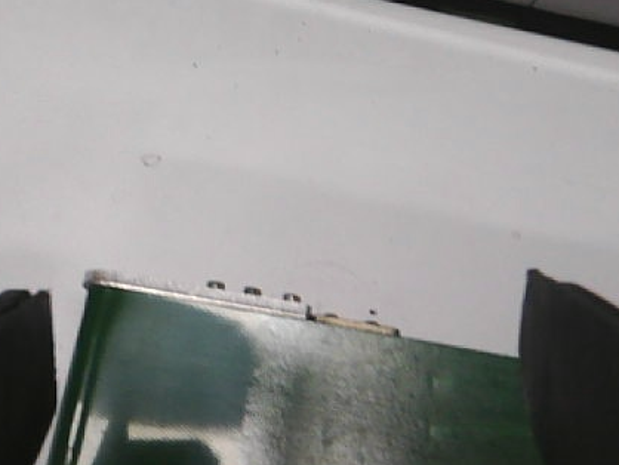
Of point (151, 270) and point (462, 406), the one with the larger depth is point (151, 270).
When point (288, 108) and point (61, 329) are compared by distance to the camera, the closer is point (61, 329).
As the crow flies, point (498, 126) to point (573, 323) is 29.3 cm.
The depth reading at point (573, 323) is 10.0 cm.
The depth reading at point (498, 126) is 37.8 cm.
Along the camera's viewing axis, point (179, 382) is 25.0 cm out.
